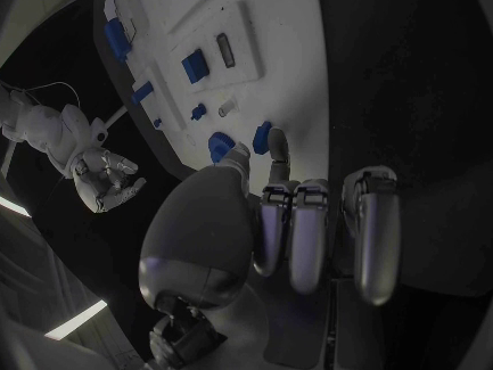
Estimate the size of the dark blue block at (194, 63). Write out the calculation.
Actual span ≈ 2.1 cm
Edges: (190, 55), (201, 78)
Apparent span = √((201 − 190)² + (78 − 55)²) = 25 px
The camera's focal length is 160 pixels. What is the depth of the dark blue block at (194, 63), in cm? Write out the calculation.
Depth = focal length × actual span ÷ apparent span = 160 × 2.1 ÷ 25 = 13.4 cm
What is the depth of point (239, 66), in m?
0.12
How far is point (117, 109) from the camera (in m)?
0.93
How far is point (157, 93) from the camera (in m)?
0.23
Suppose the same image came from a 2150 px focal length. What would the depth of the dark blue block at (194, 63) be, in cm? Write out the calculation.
Depth = focal length × actual span ÷ apparent span = 2150 × 2.1 ÷ 25 = 180.6 cm
